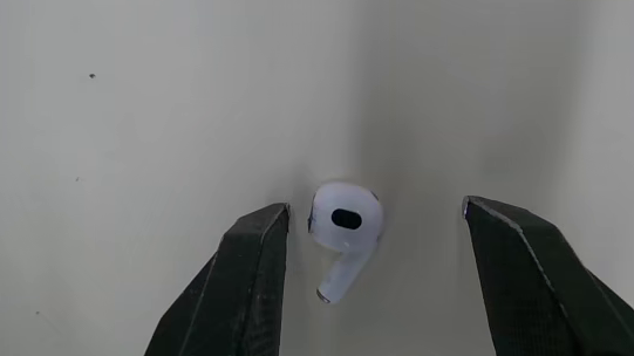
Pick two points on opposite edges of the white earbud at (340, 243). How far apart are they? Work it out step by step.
Real span ≈ 1.4 cm
Endpoints: (313, 237), (372, 250)
Span in pixels = sqrt((372 - 313)^2 + (250 - 237)^2) = 60 px
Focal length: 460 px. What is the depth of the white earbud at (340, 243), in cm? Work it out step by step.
Distance from the camera = focal length * real span / span in pixels = 460 * 1.4 / 60 = 10.7 cm
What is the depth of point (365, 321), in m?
0.109
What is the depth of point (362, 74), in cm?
9.7
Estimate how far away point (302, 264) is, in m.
0.106
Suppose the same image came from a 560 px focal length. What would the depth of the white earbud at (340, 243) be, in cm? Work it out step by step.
Distance from the camera = focal length * real span / span in pixels = 560 * 1.4 / 60 = 13.1 cm
